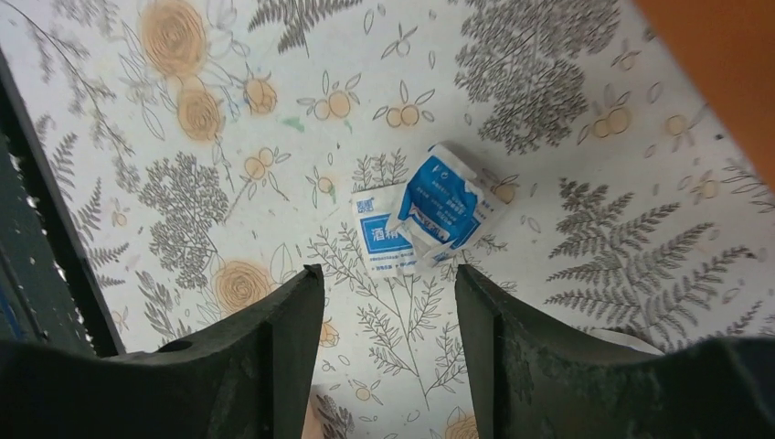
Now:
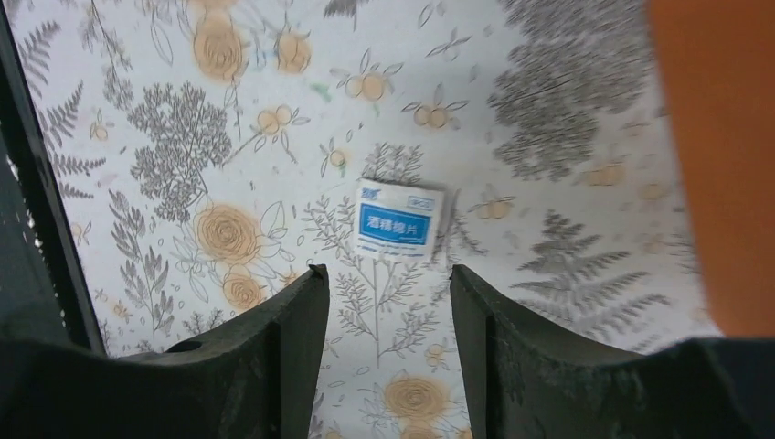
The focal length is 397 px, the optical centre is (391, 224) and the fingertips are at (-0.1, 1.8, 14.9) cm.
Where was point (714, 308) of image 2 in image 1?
out of view
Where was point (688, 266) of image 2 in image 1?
[764, 202]
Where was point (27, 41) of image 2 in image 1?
[55, 155]
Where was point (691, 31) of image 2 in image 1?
out of view
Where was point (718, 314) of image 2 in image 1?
out of view
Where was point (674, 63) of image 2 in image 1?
out of view
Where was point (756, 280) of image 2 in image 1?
out of view
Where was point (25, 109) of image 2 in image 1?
[62, 215]
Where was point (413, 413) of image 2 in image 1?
out of view
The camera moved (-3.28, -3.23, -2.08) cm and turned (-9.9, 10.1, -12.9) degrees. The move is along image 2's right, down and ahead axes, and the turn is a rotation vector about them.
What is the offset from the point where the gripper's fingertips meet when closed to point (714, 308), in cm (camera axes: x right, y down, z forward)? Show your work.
Same point in image 1: out of view, so can't triangulate
Estimated depth ~ 22.7 cm
Right of the camera ~ 18.8 cm
Down from the camera ~ 4.9 cm
Offset = (right, down, depth) - fingertips = (18.8, 4.9, 22.7) - (-0.1, 1.8, 14.9) = (18.9, 3.1, 7.8) cm
Between the fingers? no
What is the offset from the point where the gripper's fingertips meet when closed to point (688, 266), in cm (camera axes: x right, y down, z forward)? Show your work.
Same point in image 1: (764, 202)
Lens distortion: small
With the camera's turn undone = (764, 202) rotated by (9.9, -10.1, 12.9) degrees = (655, 207)
Shift in y = 207 - 266 = -59 px
Pixels from centre = 207 - 224 = -17 px
Depth = (focal length * move down - pixels from centre * move ahead) / shift = (397 * (-3.23) - (-17) * (-2.08)) / (-59) = (-1282.31 - 35.36) / (-59) = -1317.67 / (-59) = 22.3 cm
Right of the camera ~ 16.9 cm
Down from the camera ~ 2.4 cm
Offset = (right, down, depth) - fingertips = (16.9, 2.4, 22.3) - (-0.1, 1.8, 14.9) = (17.0, 0.6, 7.4) cm
Between the fingers? no
